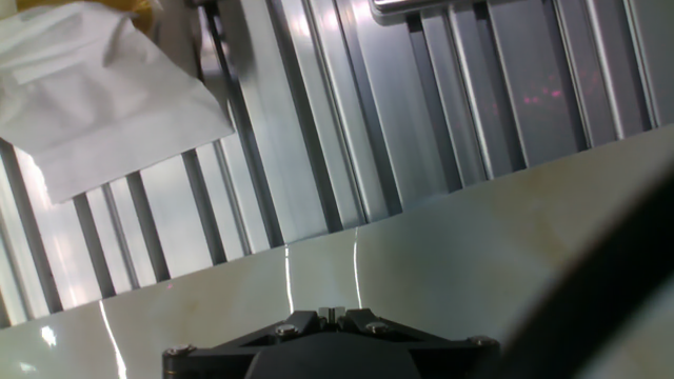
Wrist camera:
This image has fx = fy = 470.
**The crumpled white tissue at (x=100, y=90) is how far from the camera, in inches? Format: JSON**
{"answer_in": 11}

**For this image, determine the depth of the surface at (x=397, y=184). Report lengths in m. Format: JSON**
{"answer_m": 0.30}

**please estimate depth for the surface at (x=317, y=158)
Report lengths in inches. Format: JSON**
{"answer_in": 12}

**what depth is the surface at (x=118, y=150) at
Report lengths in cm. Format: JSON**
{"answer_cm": 31}

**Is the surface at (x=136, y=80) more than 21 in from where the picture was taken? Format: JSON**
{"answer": false}

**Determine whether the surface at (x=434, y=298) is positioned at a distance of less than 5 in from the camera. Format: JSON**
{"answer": false}

